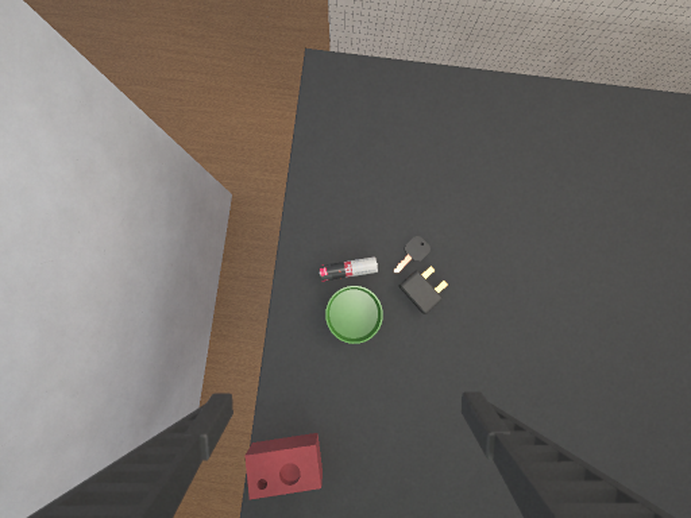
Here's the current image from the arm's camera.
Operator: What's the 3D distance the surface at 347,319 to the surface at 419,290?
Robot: 8.8 cm
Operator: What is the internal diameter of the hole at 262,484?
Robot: 1.0 cm
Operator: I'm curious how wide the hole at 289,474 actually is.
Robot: 2.1 cm
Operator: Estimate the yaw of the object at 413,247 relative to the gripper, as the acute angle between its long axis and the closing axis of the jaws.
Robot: 45°
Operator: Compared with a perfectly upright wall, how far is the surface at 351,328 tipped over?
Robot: 90°
